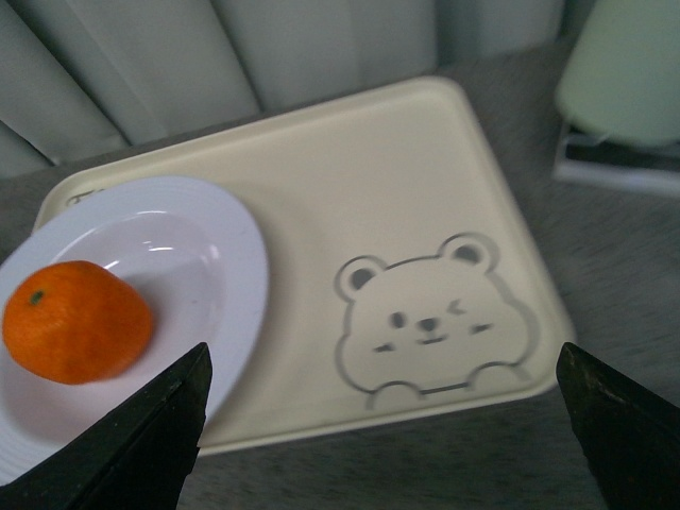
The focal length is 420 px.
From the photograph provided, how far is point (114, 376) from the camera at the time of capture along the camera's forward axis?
0.875 ft

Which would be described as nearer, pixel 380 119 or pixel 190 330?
pixel 190 330

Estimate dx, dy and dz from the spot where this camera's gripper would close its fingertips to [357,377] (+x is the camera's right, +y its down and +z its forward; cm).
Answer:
(0.2, 4.5, 14.5)

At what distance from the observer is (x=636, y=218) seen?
262 mm

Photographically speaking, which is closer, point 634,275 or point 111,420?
point 111,420

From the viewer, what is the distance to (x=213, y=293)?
297mm

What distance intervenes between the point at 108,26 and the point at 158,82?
0.054 metres

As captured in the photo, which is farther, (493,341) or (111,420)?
(493,341)

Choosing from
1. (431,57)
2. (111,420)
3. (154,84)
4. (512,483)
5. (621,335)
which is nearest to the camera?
(111,420)

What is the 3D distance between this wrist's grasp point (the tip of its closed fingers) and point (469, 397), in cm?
14.7

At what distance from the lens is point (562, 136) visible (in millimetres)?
295

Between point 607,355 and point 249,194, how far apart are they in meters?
0.269

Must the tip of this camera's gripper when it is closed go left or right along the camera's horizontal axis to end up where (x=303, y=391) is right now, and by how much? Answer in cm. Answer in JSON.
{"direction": "left", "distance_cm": 3.0}

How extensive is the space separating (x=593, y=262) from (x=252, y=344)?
207 millimetres

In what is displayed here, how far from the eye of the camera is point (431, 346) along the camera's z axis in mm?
244

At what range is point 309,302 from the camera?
0.278 metres

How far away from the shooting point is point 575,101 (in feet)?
0.774

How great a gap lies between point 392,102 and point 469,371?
23.7 cm

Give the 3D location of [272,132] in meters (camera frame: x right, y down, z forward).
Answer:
(-0.061, -0.114, 0.377)

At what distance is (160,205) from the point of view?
0.321 metres

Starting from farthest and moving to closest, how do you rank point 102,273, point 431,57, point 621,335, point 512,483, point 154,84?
point 431,57, point 154,84, point 102,273, point 621,335, point 512,483

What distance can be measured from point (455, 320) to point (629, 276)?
10.4 centimetres

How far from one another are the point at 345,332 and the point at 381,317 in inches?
0.95

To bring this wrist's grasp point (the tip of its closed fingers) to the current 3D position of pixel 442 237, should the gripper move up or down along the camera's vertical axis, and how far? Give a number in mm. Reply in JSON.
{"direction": "up", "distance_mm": 38}

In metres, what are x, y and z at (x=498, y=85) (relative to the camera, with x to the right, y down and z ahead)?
(0.131, -0.145, 0.349)

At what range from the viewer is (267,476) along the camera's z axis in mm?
230

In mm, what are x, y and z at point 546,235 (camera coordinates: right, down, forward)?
(132, -16, 269)
